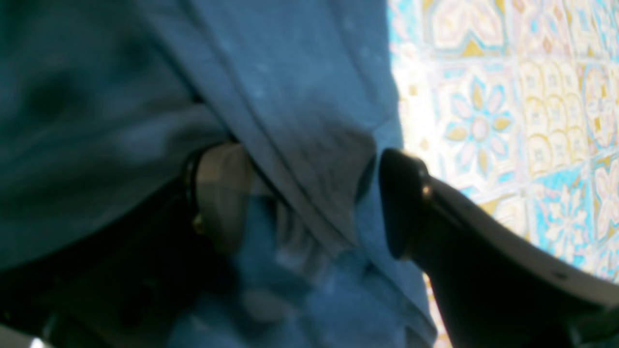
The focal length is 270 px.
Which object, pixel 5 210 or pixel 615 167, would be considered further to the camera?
pixel 615 167

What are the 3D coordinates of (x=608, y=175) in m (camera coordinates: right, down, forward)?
(0.267, 0.000, 0.232)

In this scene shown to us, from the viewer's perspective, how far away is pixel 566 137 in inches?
8.16

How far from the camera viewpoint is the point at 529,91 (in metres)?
0.19

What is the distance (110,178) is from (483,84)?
208mm

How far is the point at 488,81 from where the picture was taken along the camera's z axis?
0.17 metres

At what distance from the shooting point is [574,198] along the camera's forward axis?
0.684 feet

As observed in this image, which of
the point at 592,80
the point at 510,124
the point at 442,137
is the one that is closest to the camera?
the point at 442,137

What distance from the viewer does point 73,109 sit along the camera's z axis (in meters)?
0.08

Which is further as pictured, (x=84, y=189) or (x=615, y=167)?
(x=615, y=167)

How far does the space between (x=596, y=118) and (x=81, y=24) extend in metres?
0.35

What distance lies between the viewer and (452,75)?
0.16m

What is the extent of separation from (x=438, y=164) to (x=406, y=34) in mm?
75

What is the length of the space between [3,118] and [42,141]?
11 mm

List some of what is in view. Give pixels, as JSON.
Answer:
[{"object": "t-shirt", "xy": [300, 96]}]

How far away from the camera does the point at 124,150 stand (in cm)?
8.8

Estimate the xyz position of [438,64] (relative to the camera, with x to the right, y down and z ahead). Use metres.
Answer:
(0.077, -0.066, 0.158)

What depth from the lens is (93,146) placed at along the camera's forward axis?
3.35 inches
